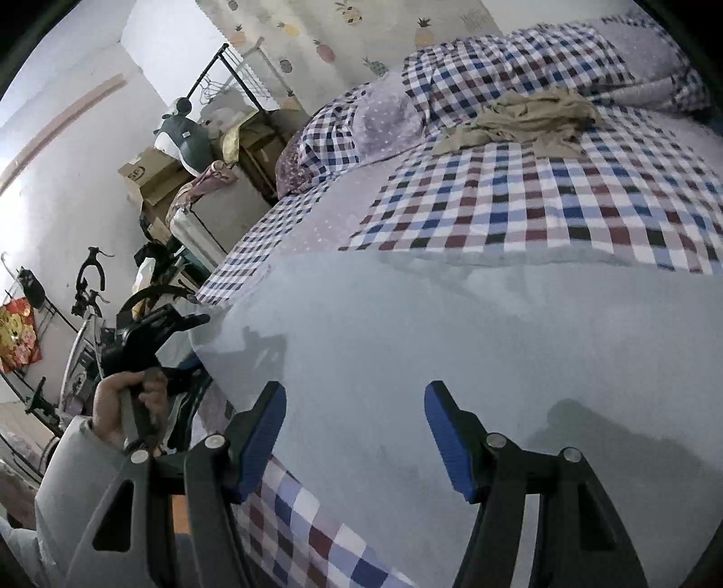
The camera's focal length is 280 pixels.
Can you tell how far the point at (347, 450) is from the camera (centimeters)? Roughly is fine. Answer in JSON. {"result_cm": 20}
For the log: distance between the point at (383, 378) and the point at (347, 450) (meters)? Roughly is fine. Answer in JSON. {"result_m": 0.07}
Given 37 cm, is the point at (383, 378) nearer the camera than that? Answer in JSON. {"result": true}
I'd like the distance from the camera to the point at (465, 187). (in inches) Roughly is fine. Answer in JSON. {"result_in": 15}
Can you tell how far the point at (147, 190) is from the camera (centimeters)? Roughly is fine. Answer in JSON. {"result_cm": 113}
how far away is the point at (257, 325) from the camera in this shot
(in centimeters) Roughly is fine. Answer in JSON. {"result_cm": 38}
